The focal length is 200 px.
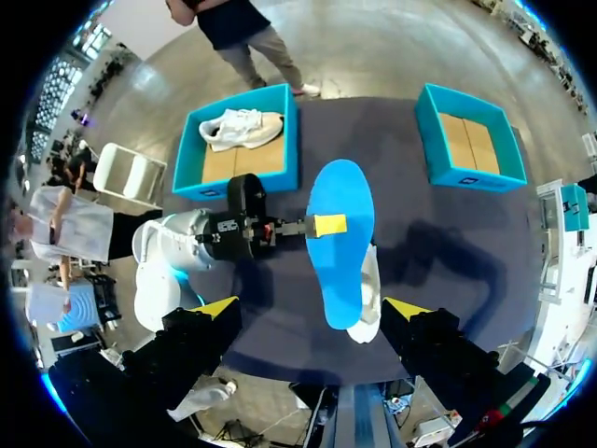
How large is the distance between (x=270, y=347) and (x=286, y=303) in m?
0.18

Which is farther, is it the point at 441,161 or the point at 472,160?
the point at 472,160

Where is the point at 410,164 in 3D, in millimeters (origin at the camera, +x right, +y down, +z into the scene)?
(305, -199, 527)

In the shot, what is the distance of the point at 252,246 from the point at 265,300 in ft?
1.28

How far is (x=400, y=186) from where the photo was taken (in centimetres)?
52.9

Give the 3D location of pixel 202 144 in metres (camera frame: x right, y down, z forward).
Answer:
(-0.403, -0.316, 0.598)

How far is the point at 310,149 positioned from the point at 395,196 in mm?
292

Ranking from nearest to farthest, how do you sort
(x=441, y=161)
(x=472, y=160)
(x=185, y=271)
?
(x=185, y=271), (x=441, y=161), (x=472, y=160)

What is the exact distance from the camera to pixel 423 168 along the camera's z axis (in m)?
0.52

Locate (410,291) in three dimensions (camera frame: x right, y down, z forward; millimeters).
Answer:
(291, 182, 504)

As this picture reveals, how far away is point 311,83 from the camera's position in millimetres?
1397

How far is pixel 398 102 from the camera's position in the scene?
1.783 feet

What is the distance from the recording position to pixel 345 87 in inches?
53.11

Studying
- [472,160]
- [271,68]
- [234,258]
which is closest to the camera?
[234,258]

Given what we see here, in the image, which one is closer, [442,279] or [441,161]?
[441,161]

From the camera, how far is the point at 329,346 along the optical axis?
525 mm

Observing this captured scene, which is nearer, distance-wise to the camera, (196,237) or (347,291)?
(196,237)

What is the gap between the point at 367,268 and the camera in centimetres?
44.4

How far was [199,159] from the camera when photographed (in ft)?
1.94

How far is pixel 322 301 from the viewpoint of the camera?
53.9cm

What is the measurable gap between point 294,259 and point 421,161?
19.51 inches

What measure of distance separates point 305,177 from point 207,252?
392 mm

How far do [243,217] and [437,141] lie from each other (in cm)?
52.8
